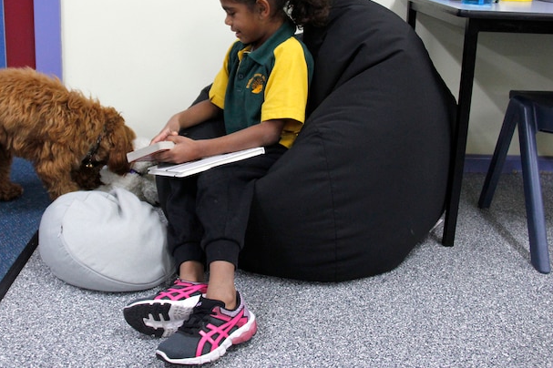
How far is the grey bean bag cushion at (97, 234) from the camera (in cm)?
169.7
